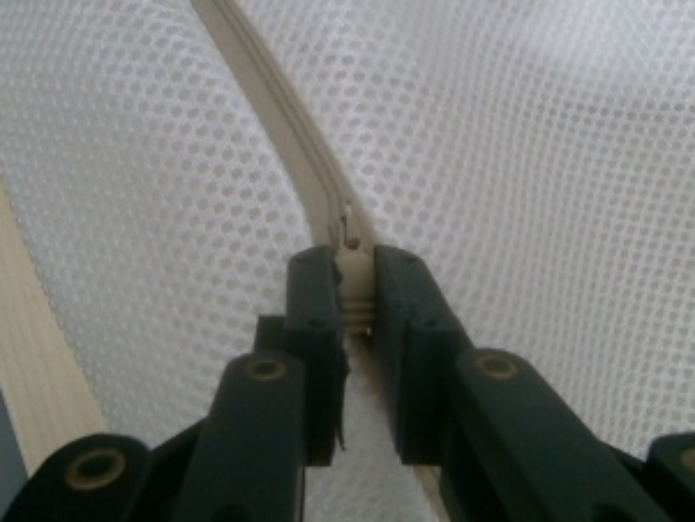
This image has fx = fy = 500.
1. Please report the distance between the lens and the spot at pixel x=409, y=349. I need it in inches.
Approximately 3.0 in.
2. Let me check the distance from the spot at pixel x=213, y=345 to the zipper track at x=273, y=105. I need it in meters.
Approximately 0.056 m.
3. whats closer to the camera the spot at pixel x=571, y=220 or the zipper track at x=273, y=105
The zipper track at x=273, y=105.
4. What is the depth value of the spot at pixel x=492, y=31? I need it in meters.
Approximately 0.165 m.
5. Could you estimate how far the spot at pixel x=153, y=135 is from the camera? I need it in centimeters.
Approximately 10.5 cm.
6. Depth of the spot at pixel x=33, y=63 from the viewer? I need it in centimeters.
Approximately 12.4 cm.
